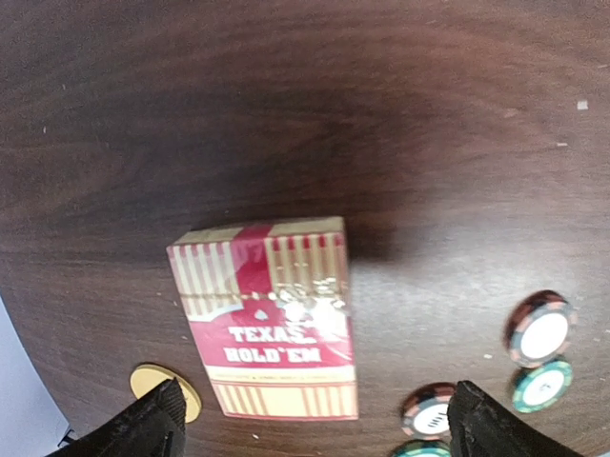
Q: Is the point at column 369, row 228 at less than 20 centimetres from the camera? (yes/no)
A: Yes.
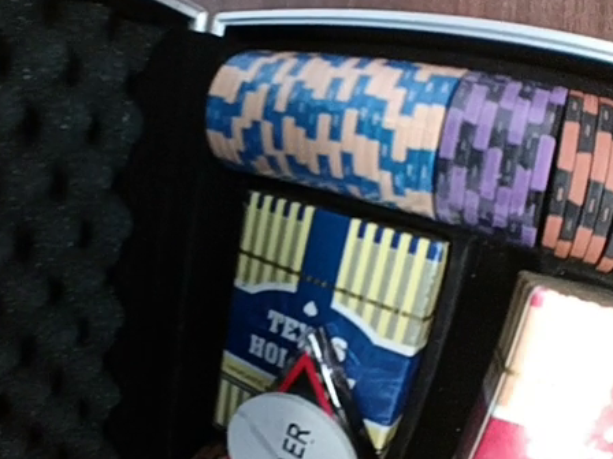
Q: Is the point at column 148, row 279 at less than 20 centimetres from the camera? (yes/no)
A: Yes.
